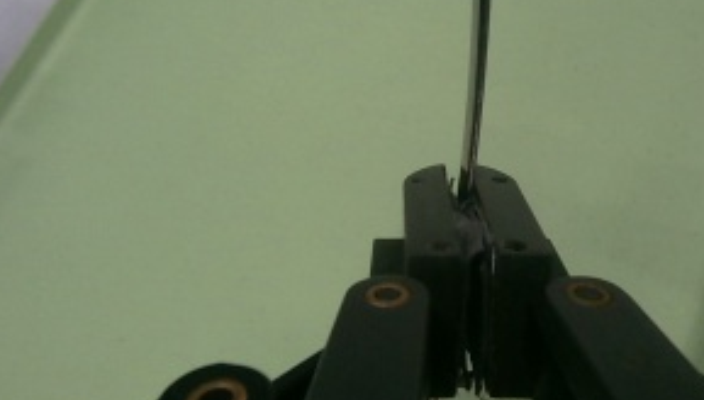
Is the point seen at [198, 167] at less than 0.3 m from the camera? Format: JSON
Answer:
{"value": true}
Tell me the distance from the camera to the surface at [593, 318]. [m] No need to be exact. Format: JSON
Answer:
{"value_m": 0.06}
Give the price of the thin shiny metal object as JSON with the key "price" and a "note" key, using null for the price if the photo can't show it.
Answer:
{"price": null, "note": "The photo can't show what the object cost."}
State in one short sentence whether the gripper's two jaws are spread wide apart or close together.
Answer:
The gripper's two jaws are close together.
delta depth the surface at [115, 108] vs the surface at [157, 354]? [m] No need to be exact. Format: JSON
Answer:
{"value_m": 0.07}
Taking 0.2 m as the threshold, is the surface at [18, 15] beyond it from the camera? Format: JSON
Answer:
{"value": true}
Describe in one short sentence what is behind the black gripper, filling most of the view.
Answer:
A plain pale green surface is behind the black gripper.
